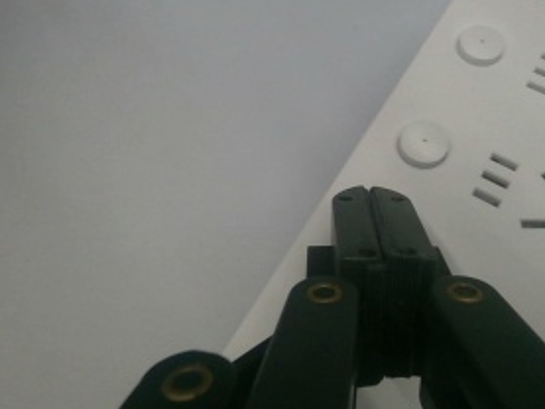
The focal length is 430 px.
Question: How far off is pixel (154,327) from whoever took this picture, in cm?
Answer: About 14.2 cm from the camera.

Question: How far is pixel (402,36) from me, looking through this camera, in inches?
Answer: Somewhere near 6.9 in.

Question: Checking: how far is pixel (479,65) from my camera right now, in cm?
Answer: Approximately 12.8 cm.

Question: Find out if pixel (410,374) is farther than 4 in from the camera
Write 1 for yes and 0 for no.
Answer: 0

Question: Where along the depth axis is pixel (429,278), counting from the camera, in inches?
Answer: Its depth is about 2.8 in.

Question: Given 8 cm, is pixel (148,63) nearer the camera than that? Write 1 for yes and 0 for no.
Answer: 0

